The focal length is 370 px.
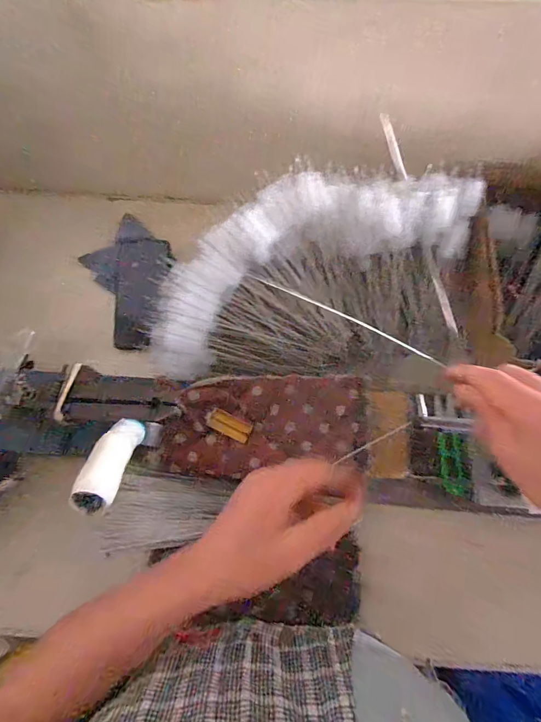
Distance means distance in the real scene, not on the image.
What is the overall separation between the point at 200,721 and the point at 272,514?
0.417 ft

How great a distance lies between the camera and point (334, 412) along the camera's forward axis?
0.444 meters

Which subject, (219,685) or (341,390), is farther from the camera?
(341,390)

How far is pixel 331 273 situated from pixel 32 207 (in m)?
0.529

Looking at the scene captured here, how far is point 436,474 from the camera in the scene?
17.05 inches

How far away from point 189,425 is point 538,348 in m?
0.454

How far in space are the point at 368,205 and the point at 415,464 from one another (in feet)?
1.011

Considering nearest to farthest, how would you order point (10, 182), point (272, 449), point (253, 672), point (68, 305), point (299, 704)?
point (299, 704) < point (253, 672) < point (272, 449) < point (10, 182) < point (68, 305)

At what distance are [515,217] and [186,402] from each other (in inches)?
20.36

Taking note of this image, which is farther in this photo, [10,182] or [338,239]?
[10,182]

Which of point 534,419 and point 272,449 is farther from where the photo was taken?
point 272,449

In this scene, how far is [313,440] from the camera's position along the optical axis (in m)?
0.433

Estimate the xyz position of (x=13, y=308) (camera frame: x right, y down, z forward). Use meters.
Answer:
(-0.446, -0.092, 0.649)

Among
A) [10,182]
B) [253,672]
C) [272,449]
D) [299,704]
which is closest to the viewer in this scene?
[299,704]

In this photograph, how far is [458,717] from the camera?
25.8 centimetres

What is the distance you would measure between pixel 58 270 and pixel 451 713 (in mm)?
779

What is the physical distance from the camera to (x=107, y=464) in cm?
25.6

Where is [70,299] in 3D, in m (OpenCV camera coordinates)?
(-0.372, -0.115, 0.699)

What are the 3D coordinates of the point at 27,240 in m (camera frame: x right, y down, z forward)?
(-0.416, -0.206, 0.640)

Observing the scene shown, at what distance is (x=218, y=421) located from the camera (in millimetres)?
438

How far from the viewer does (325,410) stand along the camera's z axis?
444 millimetres

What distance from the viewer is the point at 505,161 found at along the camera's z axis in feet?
1.671

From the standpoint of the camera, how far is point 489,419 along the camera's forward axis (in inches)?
10.95
